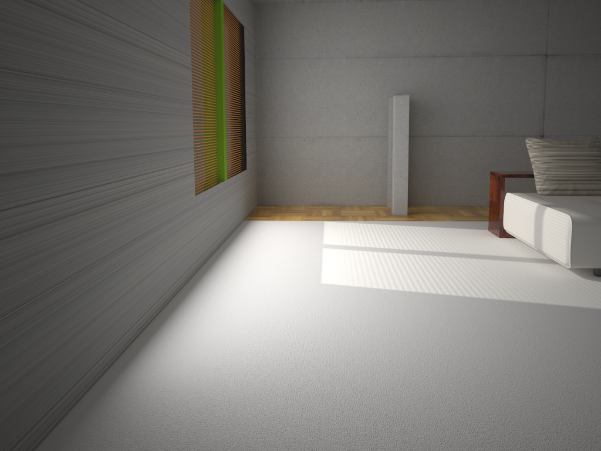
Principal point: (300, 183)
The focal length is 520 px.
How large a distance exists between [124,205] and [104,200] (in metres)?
0.26

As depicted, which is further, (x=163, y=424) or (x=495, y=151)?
(x=495, y=151)

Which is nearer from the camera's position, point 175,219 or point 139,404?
point 139,404

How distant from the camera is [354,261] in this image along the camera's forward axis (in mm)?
4835

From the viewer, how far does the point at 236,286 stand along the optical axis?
411 cm

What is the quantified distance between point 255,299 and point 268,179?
4.63 metres

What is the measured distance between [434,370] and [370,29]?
628cm

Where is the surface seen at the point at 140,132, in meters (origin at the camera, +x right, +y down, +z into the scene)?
(-0.97, -0.31, 3.16)

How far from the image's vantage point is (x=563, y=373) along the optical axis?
2.63 m

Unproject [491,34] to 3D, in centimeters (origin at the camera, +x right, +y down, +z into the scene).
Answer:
(290, -227, 788)

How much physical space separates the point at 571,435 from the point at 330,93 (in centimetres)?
652

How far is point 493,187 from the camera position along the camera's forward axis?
237 inches

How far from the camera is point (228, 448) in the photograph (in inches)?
79.9

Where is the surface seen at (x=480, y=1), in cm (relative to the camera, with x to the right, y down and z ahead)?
(273, -276, 784)

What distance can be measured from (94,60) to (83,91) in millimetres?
205

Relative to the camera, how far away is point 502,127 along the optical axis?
8.02m

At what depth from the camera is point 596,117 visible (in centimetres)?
793

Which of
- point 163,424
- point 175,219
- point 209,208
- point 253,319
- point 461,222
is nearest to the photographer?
point 163,424

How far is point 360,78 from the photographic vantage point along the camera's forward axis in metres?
8.06

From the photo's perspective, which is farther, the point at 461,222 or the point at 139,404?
the point at 461,222

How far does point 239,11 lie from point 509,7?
4131 mm

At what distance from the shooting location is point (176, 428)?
217 cm

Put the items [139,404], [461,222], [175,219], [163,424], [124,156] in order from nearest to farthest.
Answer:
[163,424]
[139,404]
[124,156]
[175,219]
[461,222]
